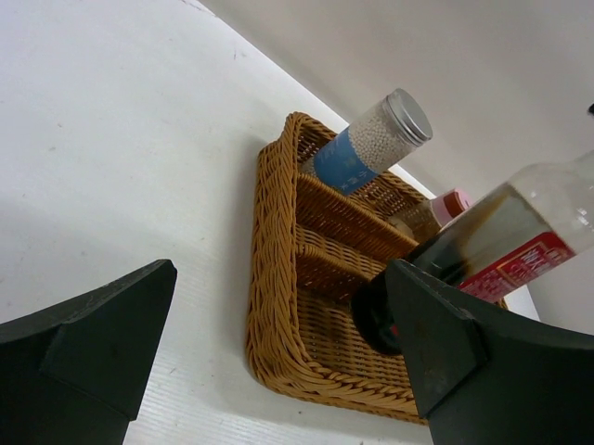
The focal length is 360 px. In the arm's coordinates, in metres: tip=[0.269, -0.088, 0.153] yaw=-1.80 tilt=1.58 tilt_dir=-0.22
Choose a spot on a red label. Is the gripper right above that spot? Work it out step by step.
Red label: pixel (545, 250)
Spot straight below the gripper: (145, 361)
Offset right in the image: about 0.159 m
Offset up in the image: about 0.048 m
Image right, in the arm's axes = (cos(yaw), sin(yaw)) = (cos(-1.80), sin(-1.80)) = (-0.227, -0.974)
Image up, in the arm's axes = (-sin(yaw), cos(yaw)) = (0.974, -0.227)
Move = offset right * image right + offset up * image up = 0.159 * (-0.227, -0.974) + 0.048 * (0.974, -0.227) = (0.011, -0.166) m
New position = tip + move = (0.269, -0.088) + (0.011, -0.166) = (0.280, -0.254) m
Length of the move = sqrt(0.011^2 + (-0.166)^2) = 0.166 m
Lined up (within 0.02 m)? 0.166 >= 0.02, so no
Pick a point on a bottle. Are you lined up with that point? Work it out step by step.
Bottle: pixel (533, 222)
Spot straight below the gripper: (145, 361)
Offset right in the image: about 0.146 m
Offset up in the image: about 0.062 m
Image right, in the arm's axes = (cos(yaw), sin(yaw)) = (cos(-1.80), sin(-1.80)) = (-0.227, -0.974)
Image up, in the arm's axes = (-sin(yaw), cos(yaw)) = (0.974, -0.227)
Move = offset right * image right + offset up * image up = 0.146 * (-0.227, -0.974) + 0.062 * (0.974, -0.227) = (0.027, -0.156) m
New position = tip + move = (0.269, -0.088) + (0.027, -0.156) = (0.296, -0.244) m
Length of the move = sqrt(0.027^2 + (-0.156)^2) = 0.158 m
Lined up (within 0.02 m)? 0.158 >= 0.02, so no
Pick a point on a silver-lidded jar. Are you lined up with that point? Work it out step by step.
Silver-lidded jar: pixel (393, 129)
Spot straight below the gripper: (145, 361)
Offset right in the image: about 0.117 m
Offset up in the image: about 0.196 m
Image right, in the arm's axes = (cos(yaw), sin(yaw)) = (cos(-1.80), sin(-1.80)) = (-0.227, -0.974)
Image up, in the arm's axes = (-sin(yaw), cos(yaw)) = (0.974, -0.227)
Move = offset right * image right + offset up * image up = 0.117 * (-0.227, -0.974) + 0.196 * (0.974, -0.227) = (0.164, -0.158) m
New position = tip + move = (0.269, -0.088) + (0.164, -0.158) = (0.433, -0.246) m
Length of the move = sqrt(0.164^2 + (-0.158)^2) = 0.228 m
Lined up (within 0.02 m)? 0.228 >= 0.02, so no
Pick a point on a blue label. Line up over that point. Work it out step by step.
Blue label: pixel (339, 167)
Spot straight below the gripper: (145, 361)
Offset right in the image: about 0.112 m
Offset up in the image: about 0.197 m
Image right, in the arm's axes = (cos(yaw), sin(yaw)) = (cos(-1.80), sin(-1.80)) = (-0.227, -0.974)
Image up, in the arm's axes = (-sin(yaw), cos(yaw)) = (0.974, -0.227)
Move = offset right * image right + offset up * image up = 0.112 * (-0.227, -0.974) + 0.197 * (0.974, -0.227) = (0.166, -0.154) m
New position = tip + move = (0.269, -0.088) + (0.166, -0.154) = (0.435, -0.242) m
Length of the move = sqrt(0.166^2 + (-0.154)^2) = 0.226 m
Lined up before moving (within 0.02 m)? 0.226 >= 0.02, so no
